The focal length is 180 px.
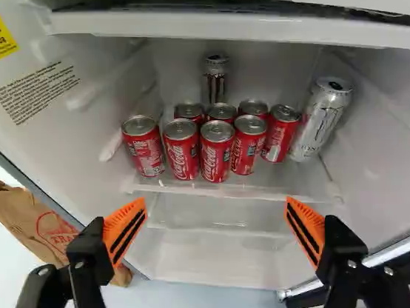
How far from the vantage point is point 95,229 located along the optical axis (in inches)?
4.90

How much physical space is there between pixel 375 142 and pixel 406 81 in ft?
0.267

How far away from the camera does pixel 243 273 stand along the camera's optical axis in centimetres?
53.6

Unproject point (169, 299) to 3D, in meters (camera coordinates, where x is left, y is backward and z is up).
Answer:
(0.101, -0.491, -0.422)

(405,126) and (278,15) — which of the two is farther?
(405,126)

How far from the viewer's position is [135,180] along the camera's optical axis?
0.335 meters

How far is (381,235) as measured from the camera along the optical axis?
0.719 feet

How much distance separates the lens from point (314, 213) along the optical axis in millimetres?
140

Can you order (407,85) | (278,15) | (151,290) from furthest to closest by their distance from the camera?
(151,290) > (407,85) > (278,15)

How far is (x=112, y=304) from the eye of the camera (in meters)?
0.484

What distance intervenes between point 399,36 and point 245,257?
2.027ft

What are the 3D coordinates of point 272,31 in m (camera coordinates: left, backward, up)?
(-0.058, -0.153, 0.104)

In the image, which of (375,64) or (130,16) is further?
(375,64)

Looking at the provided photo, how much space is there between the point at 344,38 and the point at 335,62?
248 mm

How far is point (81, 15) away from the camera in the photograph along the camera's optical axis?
161mm

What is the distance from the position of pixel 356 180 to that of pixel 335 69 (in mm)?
220

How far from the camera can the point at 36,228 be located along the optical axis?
1.558ft

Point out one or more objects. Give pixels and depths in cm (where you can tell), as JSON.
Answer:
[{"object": "shelf", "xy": [243, 191]}, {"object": "tall silver can", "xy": [323, 119], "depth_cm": 28.7}]
